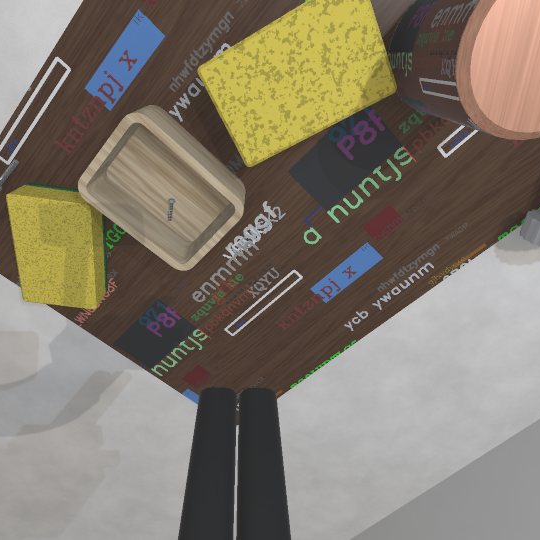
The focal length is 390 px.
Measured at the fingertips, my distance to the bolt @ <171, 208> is 0.202 m.
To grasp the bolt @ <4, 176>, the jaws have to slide left.
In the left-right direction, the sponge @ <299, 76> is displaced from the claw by 0.035 m right.
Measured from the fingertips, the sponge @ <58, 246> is 0.222 m away.
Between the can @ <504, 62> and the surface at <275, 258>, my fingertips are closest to the can @ <504, 62>.
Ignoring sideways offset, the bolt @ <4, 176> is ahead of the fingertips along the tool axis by 0.197 m.
